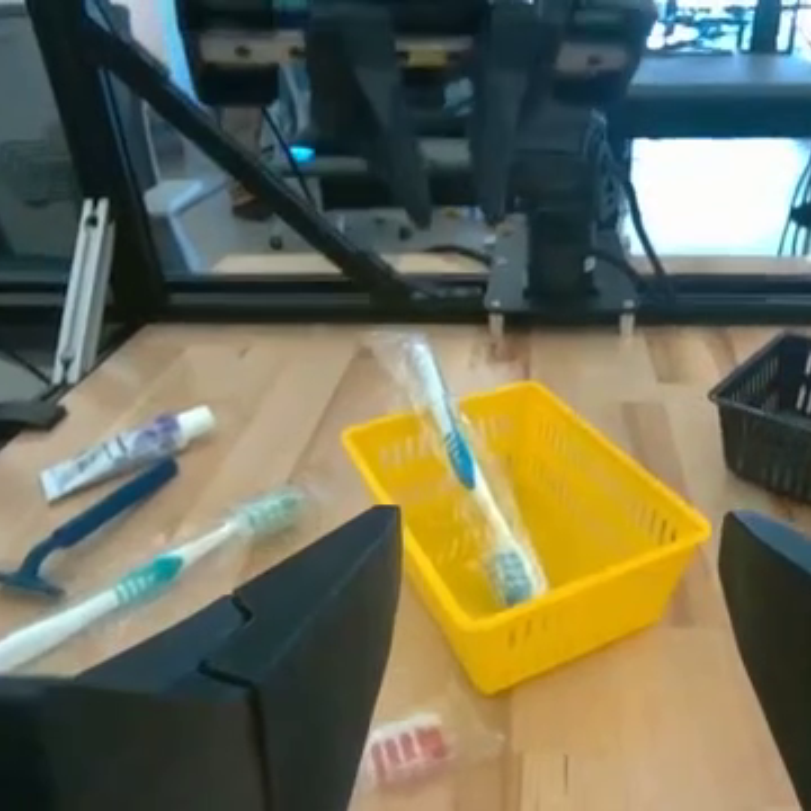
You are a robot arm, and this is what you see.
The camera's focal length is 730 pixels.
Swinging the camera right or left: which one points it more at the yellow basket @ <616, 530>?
right
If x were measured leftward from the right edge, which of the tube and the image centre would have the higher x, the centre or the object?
the object
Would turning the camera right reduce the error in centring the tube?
no
